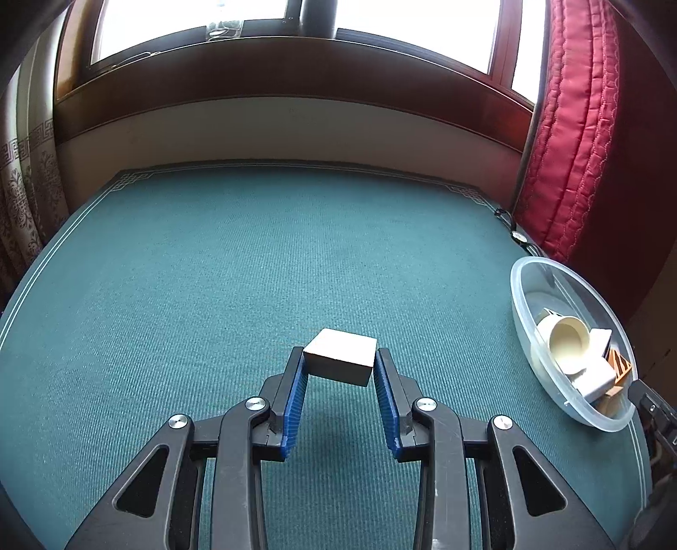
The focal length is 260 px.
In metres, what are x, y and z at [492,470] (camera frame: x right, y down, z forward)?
(0.045, 0.053, 0.051)

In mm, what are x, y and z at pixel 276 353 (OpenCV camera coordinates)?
(-40, 43, 161)

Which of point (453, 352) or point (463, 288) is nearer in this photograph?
point (453, 352)

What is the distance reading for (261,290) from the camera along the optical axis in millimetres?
198

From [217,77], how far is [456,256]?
17.67 inches

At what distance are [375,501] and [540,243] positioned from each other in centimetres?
47.4

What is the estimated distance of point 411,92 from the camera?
34.8cm

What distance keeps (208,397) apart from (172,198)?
282 millimetres

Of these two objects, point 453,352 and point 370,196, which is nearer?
point 453,352

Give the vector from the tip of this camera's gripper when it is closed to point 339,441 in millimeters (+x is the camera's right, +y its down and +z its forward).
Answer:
(1, 51, -4)

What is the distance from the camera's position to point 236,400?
0.13 meters

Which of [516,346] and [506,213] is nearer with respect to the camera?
[516,346]

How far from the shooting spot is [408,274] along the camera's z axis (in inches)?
9.38

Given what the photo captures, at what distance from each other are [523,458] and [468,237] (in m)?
0.32

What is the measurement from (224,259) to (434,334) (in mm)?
190

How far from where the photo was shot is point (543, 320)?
0.18 meters

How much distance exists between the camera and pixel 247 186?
0.33 metres

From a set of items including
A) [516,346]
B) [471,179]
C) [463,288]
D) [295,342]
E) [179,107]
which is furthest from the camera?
[471,179]

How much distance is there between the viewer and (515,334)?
20.1 cm

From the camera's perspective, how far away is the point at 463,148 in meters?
0.43

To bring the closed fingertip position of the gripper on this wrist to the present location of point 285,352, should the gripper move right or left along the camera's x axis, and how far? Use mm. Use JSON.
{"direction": "left", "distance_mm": 34}

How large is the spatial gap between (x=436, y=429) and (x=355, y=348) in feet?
0.19

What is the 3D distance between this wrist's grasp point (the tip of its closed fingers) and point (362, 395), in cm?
4.0

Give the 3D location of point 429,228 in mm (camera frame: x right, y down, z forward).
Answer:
(115, -74, 312)

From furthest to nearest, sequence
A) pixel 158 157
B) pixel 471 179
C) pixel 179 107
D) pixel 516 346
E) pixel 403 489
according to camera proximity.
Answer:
pixel 471 179
pixel 158 157
pixel 179 107
pixel 516 346
pixel 403 489

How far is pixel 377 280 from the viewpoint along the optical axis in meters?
0.23

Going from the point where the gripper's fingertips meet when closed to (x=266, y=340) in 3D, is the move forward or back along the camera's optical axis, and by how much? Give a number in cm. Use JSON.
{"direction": "forward", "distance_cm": 3.7}
